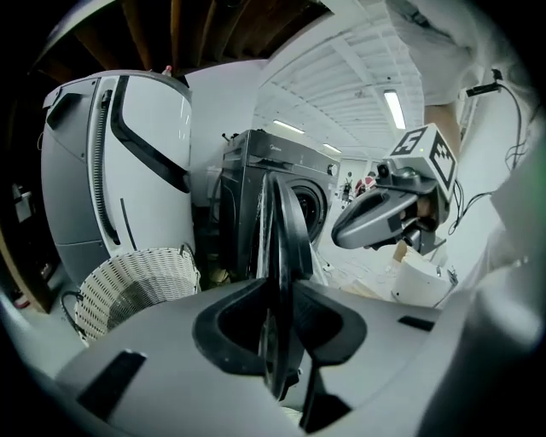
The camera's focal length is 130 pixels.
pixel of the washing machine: (x=243, y=175)
